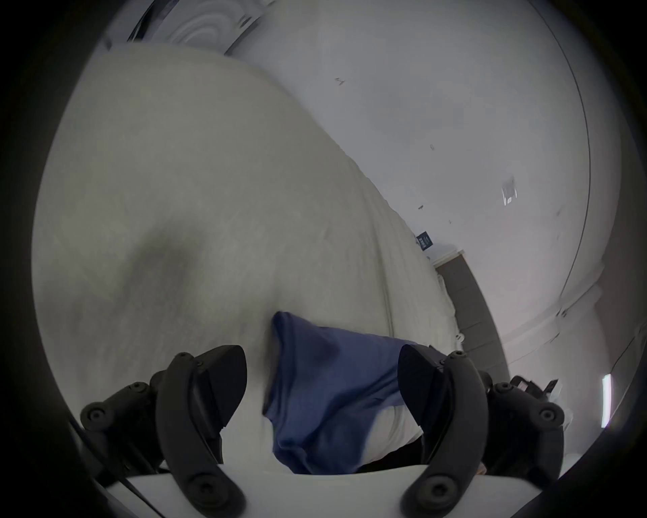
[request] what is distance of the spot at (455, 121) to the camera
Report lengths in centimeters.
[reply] 78.2 centimeters.
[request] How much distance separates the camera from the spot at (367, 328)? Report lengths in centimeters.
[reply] Looks like 25.2 centimeters.
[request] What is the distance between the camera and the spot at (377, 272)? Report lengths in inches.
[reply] The depth is 14.6 inches.
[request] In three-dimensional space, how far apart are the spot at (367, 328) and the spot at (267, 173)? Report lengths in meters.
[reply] Approximately 0.255 meters.
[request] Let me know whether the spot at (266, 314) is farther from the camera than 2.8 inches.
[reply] Yes.
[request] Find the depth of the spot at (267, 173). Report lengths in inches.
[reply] Depth: 9.3 inches.
